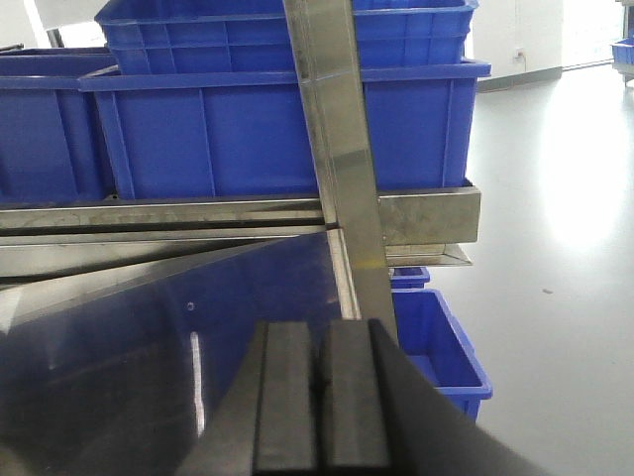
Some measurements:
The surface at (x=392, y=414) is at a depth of 0.082 m.
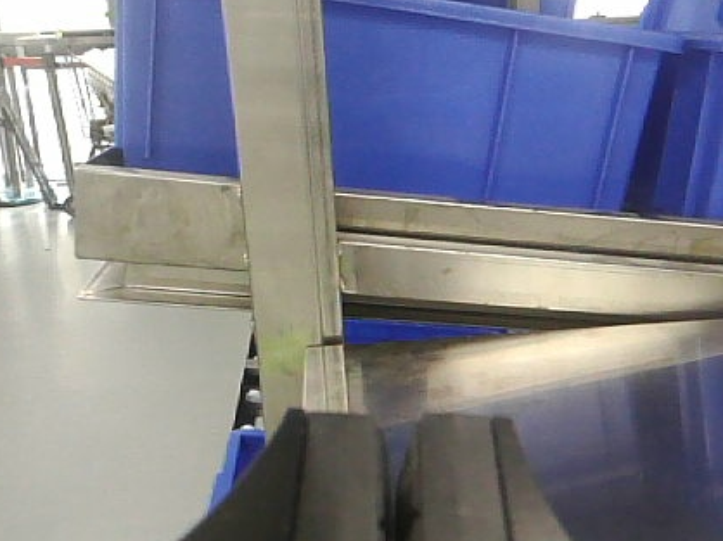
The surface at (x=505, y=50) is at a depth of 0.702 m.
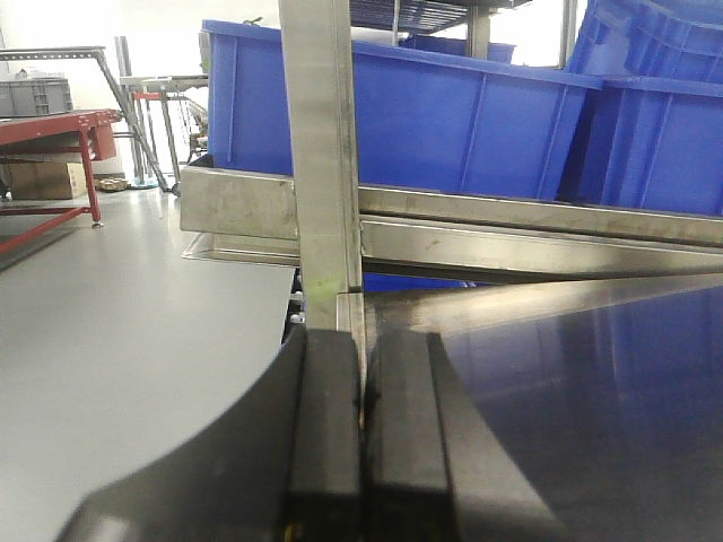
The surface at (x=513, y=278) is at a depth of 0.600 m.
